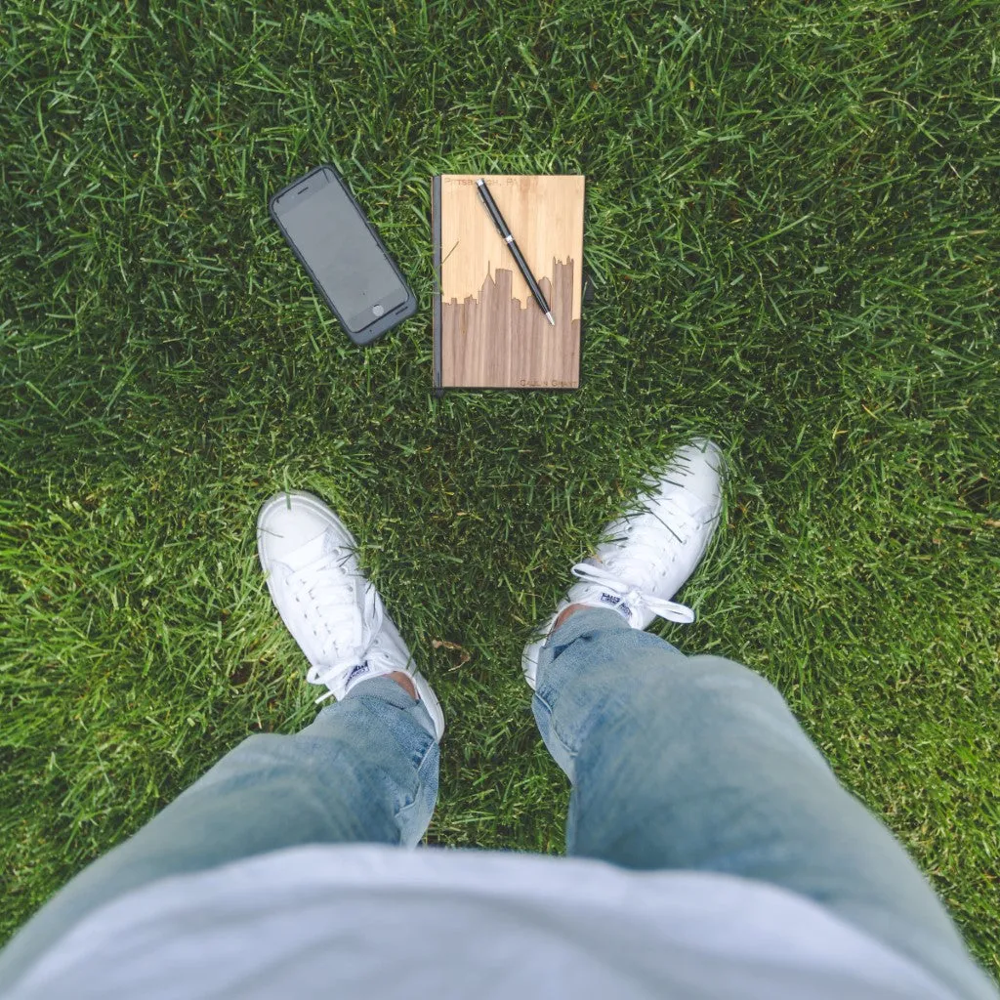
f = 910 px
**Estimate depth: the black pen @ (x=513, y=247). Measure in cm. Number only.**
81.2

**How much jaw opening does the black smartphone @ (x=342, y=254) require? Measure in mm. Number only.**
72

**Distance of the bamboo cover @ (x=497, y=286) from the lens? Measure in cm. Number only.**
82.1

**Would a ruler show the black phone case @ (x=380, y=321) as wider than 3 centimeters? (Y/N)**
Y

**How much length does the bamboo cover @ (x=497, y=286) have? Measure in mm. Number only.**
192

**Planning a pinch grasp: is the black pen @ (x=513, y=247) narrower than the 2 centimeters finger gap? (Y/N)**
Y

